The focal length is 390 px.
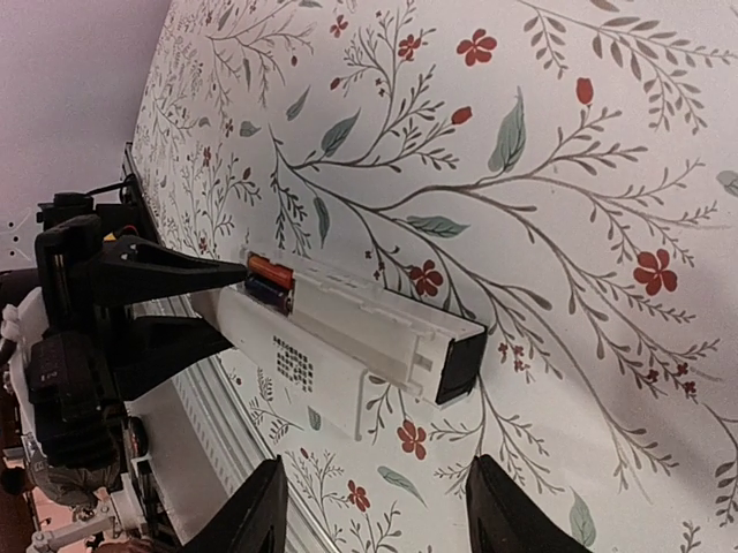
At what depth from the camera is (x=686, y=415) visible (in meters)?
0.09

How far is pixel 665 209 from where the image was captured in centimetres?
9.3

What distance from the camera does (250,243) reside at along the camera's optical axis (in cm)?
25.7

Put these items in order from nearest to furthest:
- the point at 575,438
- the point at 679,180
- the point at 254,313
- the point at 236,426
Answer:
the point at 679,180, the point at 575,438, the point at 254,313, the point at 236,426

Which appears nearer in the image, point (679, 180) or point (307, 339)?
point (679, 180)

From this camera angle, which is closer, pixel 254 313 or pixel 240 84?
pixel 254 313

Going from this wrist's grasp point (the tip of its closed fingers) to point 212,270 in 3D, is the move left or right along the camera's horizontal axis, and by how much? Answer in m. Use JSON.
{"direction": "left", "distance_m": 0.079}

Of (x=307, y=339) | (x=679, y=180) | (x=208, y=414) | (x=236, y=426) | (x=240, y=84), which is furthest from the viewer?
(x=208, y=414)

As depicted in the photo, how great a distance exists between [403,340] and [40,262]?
0.16m

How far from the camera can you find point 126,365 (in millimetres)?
166

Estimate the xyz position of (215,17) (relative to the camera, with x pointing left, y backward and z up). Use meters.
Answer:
(0.154, -0.312, 0.254)

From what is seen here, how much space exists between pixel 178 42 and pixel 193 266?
377mm

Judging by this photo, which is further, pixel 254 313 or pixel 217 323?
pixel 217 323

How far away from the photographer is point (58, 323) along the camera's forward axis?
0.14 meters

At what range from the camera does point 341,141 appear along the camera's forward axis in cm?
18.9

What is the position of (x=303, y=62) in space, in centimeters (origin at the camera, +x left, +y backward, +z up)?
(4.0, -20.9, 12.6)

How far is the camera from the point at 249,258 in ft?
0.70

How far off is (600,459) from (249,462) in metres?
0.27

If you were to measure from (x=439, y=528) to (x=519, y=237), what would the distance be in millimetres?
137

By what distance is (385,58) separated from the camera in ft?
0.54

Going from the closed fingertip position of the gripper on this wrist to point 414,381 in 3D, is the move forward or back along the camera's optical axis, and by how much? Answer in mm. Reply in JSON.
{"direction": "forward", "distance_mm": 41}

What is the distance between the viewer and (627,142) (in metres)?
0.10

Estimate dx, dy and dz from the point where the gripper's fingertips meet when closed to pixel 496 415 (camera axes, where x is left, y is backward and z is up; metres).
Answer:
(-0.046, -0.045, -0.001)

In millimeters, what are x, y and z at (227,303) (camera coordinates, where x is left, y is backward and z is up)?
(70, -184, -14)

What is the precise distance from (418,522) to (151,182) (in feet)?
1.57

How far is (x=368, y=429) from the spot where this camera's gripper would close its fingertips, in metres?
0.10

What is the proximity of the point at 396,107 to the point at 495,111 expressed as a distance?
4.9cm
